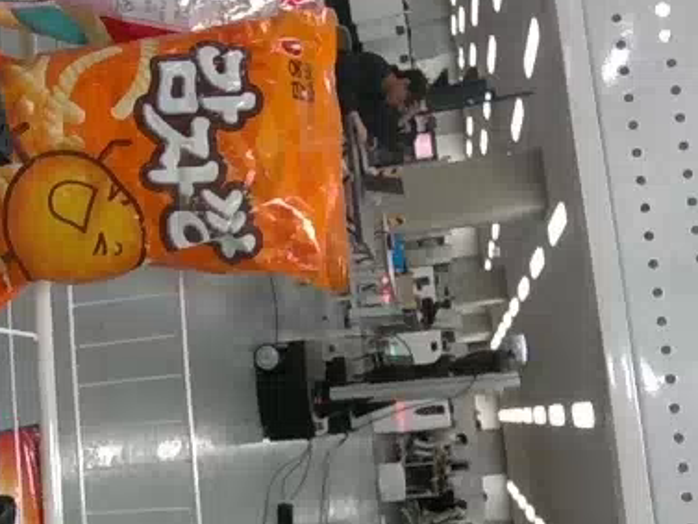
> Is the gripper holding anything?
No gripper can be seen in the photo, so it isn't shown holding anything.
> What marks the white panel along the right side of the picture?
It is dotted with rows of small round holes.
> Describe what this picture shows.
A sideways view from a white wire shelf shows an orange snack bag with Korean lettering up close, with a large room of equipment, ceiling lights and a person in dark clothes behind it.
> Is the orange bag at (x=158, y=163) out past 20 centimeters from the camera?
yep
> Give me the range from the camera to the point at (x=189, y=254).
41 centimeters
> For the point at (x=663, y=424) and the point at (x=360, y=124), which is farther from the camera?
the point at (x=360, y=124)
